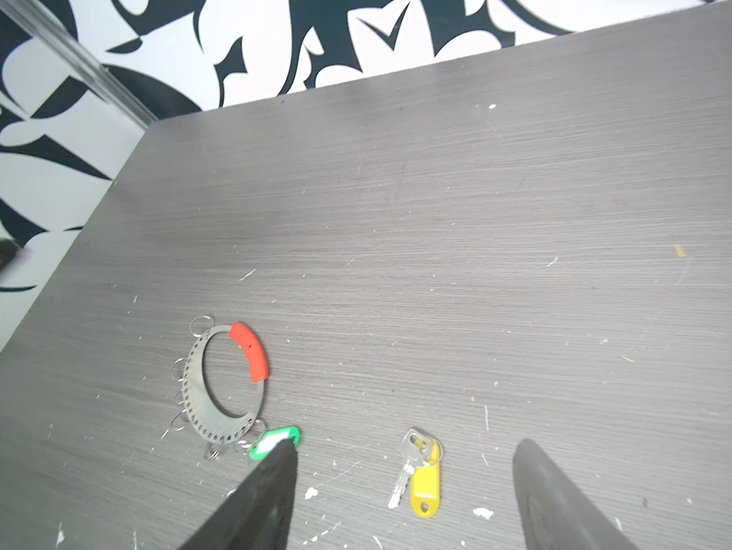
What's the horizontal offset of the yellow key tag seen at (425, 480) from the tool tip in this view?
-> Right by 16 millimetres.
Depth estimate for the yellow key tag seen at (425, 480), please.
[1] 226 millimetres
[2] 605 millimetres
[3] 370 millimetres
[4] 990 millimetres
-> [1] 226 millimetres
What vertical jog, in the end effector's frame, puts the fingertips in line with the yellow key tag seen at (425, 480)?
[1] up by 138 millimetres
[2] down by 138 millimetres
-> [2] down by 138 millimetres
